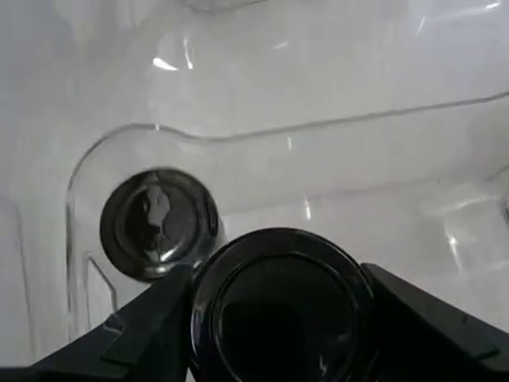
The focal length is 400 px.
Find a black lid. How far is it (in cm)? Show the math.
Location: (159, 216)
Edge pixels: (101, 242), (213, 202)
Span in pixels = sqrt((213 - 101)**2 + (242 - 202)**2) = 119 px
Physical span ~ 4.4 cm
Distance from the camera = focal length * physical span / span in pixels = 400 * 4.4 / 119 = 14.8 cm
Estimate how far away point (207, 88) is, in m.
0.288
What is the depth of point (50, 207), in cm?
26.7
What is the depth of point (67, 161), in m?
0.276
